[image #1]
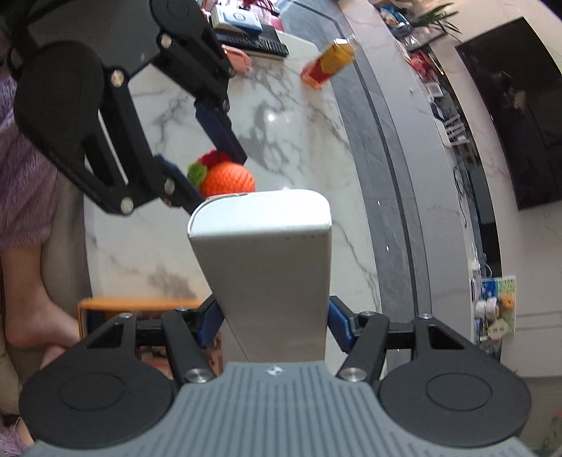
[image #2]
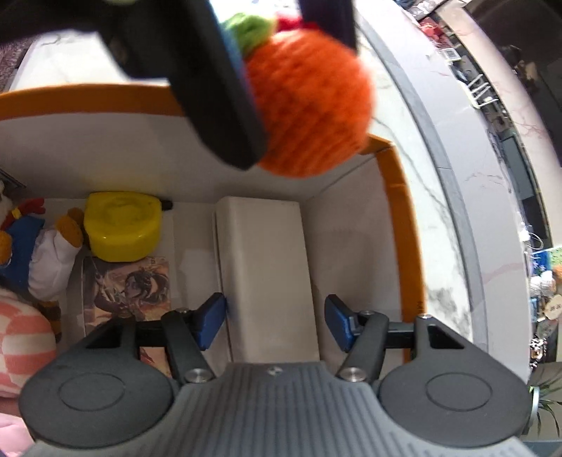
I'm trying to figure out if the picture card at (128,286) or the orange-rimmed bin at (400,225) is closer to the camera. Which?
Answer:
the orange-rimmed bin
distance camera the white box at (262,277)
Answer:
6.3 inches
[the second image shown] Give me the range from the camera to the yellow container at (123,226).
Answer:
5.4 inches
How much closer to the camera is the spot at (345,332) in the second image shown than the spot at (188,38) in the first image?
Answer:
1.8 inches
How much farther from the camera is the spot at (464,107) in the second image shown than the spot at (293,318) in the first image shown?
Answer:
39.9 inches
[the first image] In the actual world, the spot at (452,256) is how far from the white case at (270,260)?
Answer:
68.3 inches
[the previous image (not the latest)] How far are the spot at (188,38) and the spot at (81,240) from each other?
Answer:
13.0 inches
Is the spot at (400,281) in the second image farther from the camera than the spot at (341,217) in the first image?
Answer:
no
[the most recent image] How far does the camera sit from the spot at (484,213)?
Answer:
45.5 inches
